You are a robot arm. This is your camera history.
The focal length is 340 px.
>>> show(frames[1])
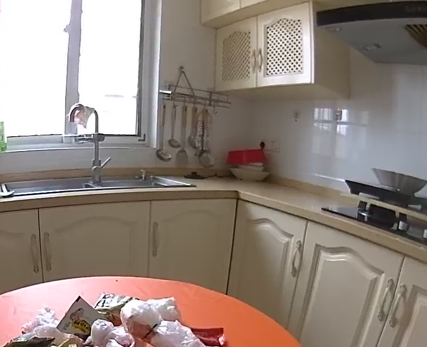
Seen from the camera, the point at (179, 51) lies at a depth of 2.1 m.
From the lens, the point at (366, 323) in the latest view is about 1.1 m away.
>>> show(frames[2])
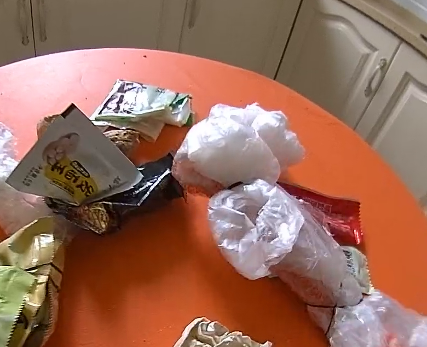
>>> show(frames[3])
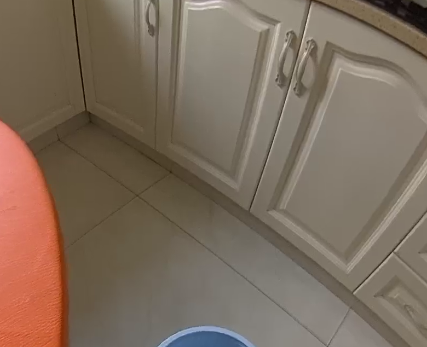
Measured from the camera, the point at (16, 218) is 0.2 m away.
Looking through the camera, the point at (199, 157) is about 1.2 m away.
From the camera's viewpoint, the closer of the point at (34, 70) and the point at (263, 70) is the point at (263, 70).
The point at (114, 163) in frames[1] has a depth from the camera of 1.9 m.
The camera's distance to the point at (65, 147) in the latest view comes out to 1.4 m.
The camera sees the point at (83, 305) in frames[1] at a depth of 0.5 m.
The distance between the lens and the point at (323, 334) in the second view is 0.2 m.
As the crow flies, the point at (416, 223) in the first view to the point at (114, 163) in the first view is 1.5 m.
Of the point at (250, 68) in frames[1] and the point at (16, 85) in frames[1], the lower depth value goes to the point at (16, 85) in frames[1].
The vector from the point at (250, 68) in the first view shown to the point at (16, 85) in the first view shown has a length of 1.3 m.
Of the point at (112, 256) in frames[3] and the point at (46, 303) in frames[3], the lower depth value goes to the point at (46, 303) in frames[3].
